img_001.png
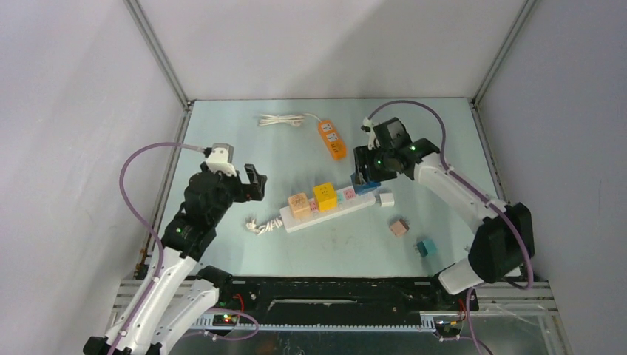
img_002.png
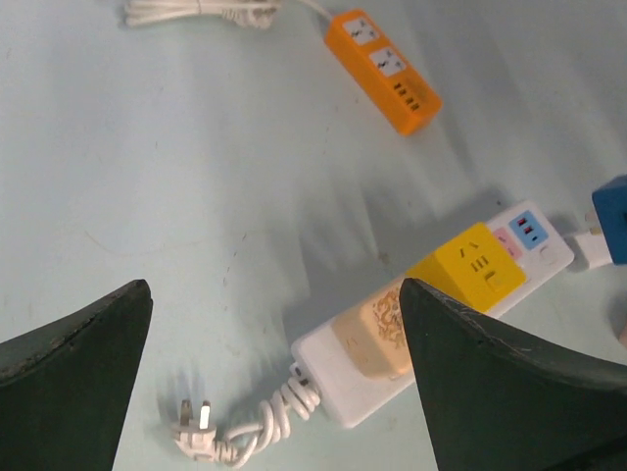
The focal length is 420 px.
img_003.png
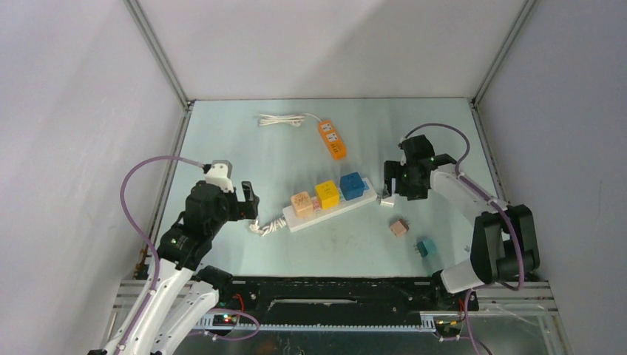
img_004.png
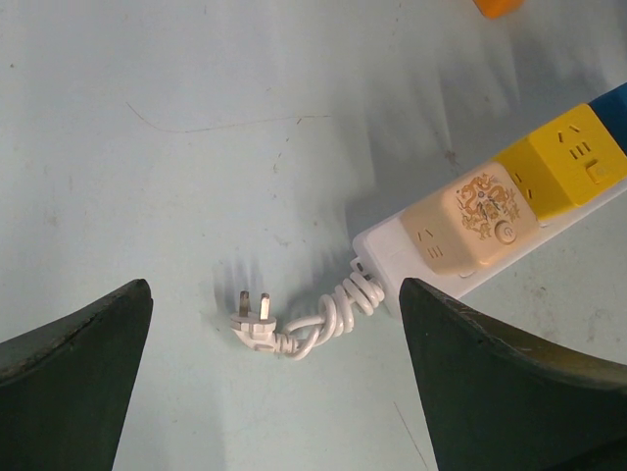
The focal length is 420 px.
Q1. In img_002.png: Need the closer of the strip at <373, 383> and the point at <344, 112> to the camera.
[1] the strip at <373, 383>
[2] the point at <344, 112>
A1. 1

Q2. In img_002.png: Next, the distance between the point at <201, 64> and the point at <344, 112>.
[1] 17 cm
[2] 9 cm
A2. 1

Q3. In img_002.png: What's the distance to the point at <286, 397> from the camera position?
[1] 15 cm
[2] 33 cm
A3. 2

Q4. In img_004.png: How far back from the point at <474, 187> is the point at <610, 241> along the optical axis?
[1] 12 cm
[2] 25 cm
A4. 1

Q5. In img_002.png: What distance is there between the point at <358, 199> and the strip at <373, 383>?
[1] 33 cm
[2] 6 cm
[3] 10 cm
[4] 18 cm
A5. 4

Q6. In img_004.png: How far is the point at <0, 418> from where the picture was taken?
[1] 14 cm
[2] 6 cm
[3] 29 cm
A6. 2

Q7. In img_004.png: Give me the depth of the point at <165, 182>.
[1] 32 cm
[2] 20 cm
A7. 1

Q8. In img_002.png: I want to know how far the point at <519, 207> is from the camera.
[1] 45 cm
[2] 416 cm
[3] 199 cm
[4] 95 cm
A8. 1

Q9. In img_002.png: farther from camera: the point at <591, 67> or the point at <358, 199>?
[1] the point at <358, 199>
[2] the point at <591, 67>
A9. 2

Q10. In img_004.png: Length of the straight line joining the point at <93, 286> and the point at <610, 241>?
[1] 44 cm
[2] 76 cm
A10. 1

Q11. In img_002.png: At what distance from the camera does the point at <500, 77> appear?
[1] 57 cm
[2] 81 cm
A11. 1

